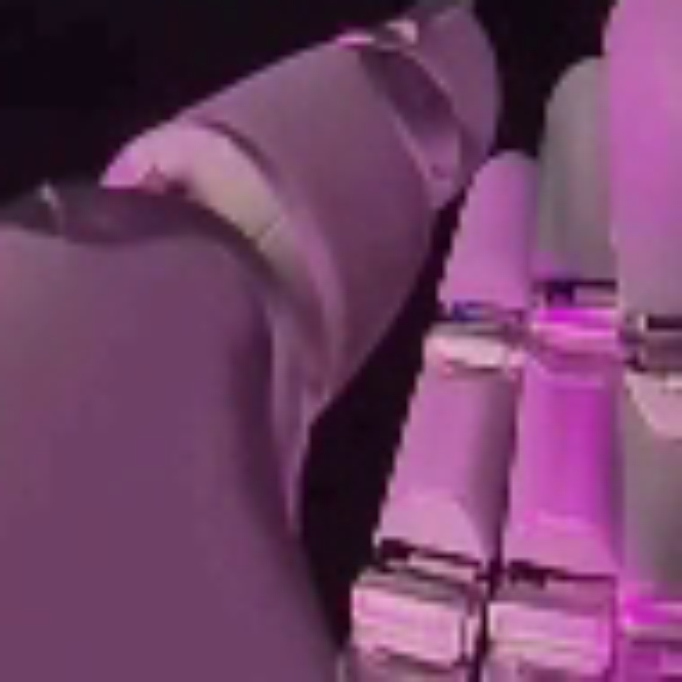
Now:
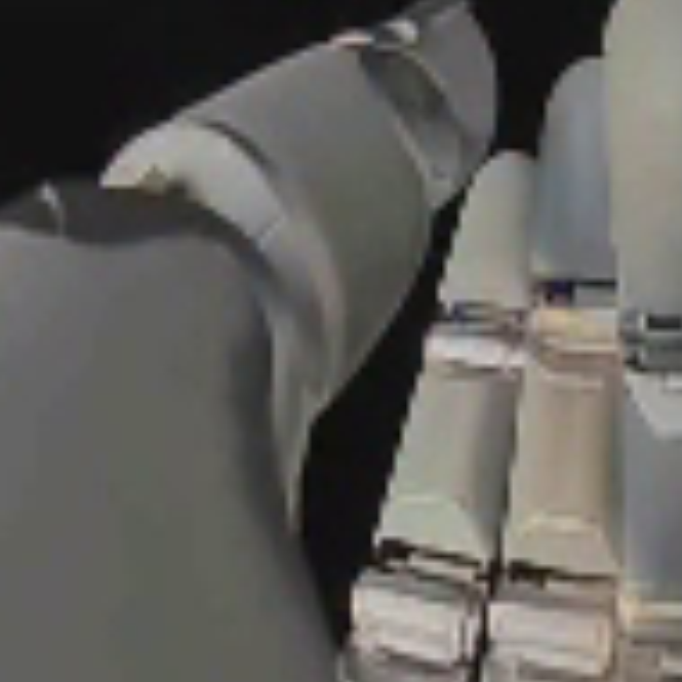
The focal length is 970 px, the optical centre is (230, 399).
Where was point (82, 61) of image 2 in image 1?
[92, 28]
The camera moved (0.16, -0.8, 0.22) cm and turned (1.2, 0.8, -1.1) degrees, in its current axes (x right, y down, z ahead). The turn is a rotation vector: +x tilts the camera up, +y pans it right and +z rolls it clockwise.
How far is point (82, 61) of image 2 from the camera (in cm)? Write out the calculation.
Match in image 1: (92, 28)
Lens distortion: too large to triangulate
Depth ≈ 76.8 cm
